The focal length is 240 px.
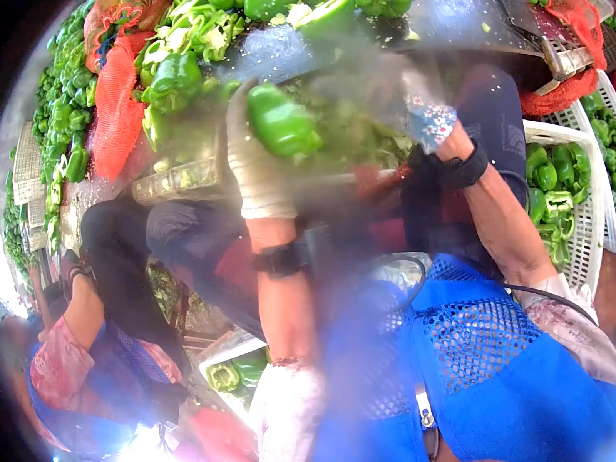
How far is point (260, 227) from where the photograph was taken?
0.251 m

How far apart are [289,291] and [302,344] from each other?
75 millimetres

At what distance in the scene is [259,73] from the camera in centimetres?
29.5

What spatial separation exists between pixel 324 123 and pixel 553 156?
1.827 ft

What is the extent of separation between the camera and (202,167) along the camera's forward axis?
1.218 ft

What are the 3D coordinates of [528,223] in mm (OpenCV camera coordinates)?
(234, -11, 172)

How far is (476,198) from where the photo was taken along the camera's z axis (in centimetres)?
19.5

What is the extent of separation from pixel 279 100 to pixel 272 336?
271 millimetres

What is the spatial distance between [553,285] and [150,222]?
1.722ft

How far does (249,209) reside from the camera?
241mm

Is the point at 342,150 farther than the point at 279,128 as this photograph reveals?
Yes

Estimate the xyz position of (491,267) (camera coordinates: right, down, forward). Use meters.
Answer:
(0.247, 0.049, 0.248)

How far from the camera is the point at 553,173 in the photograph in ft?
0.970

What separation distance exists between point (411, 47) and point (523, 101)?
1.157 ft

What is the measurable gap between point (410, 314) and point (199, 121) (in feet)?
1.398

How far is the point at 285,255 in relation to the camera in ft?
0.870

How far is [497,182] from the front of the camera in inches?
6.99

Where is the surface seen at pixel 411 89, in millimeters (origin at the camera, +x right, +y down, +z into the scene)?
(85, -126, 166)

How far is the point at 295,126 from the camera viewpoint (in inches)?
8.79
